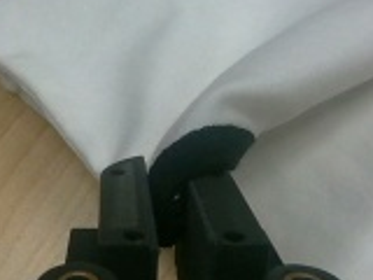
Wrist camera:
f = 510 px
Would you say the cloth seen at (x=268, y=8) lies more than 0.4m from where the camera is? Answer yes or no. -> No.
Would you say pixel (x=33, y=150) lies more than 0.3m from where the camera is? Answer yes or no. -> No.
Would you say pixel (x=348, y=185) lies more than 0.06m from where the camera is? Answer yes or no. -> Yes.
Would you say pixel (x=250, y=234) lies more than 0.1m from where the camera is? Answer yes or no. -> No.
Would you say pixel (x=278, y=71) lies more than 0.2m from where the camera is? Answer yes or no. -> No.
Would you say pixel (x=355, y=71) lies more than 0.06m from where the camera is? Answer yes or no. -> Yes.
